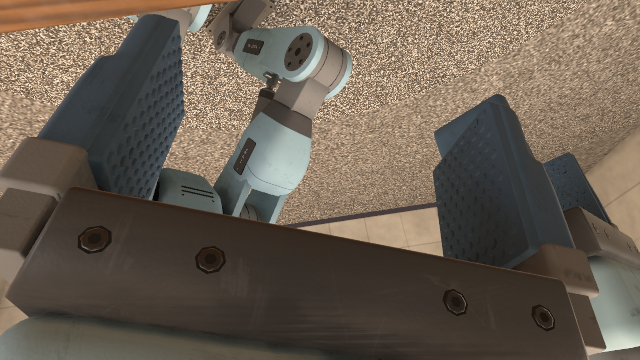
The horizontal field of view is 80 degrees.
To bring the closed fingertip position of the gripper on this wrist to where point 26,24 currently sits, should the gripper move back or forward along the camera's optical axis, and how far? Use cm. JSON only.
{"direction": "forward", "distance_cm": 29.7}

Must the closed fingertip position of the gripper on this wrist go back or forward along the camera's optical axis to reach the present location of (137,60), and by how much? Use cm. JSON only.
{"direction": "back", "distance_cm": 3.6}

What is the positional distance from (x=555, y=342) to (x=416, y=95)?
1795 mm

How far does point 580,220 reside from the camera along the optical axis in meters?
0.156

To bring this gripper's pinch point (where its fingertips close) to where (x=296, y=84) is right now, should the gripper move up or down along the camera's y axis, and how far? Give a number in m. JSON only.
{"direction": "up", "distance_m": 0.195}

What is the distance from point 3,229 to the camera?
64 millimetres

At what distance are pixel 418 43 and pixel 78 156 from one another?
5.157ft

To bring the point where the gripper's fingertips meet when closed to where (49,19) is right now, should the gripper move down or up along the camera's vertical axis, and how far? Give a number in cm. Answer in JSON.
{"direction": "up", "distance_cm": 15.3}

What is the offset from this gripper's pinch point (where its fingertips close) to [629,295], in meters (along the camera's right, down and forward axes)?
(0.113, 0.067, 0.014)

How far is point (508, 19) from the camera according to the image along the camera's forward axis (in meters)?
1.448

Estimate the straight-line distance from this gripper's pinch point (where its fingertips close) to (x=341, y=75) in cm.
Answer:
79.0

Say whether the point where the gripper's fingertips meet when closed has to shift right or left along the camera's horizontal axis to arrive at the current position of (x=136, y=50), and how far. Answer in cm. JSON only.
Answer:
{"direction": "left", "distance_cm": 4.8}

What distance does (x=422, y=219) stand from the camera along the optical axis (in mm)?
2954

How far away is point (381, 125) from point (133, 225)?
6.320 feet

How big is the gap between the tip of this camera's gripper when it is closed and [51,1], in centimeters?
43.3

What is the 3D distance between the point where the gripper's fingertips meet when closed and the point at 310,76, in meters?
0.755

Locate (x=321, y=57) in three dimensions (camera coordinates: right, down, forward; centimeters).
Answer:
(0.3, -26.7, 83.8)

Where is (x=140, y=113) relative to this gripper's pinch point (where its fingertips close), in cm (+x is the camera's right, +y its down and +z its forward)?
(-4.5, 0.8, -3.7)

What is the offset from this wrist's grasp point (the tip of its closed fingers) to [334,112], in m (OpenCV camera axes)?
(0.065, -0.291, 1.665)

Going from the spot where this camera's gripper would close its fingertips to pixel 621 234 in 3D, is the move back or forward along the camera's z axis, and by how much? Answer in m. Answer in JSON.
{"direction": "forward", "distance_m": 0.068}
